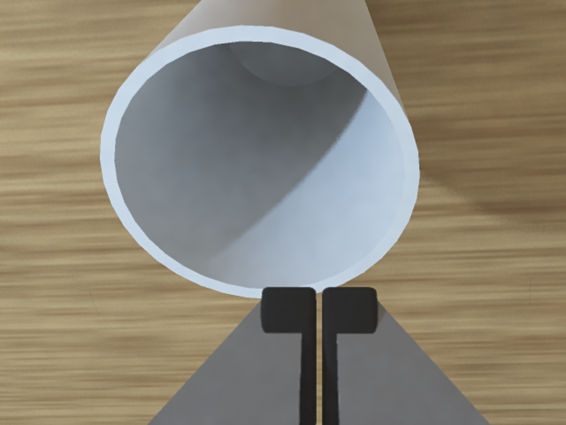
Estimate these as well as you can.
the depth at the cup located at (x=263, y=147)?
21.2 cm
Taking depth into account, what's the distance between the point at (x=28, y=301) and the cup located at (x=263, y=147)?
14.9 cm
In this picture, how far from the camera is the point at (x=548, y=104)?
23.7 cm
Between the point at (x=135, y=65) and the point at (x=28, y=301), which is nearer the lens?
The point at (x=135, y=65)
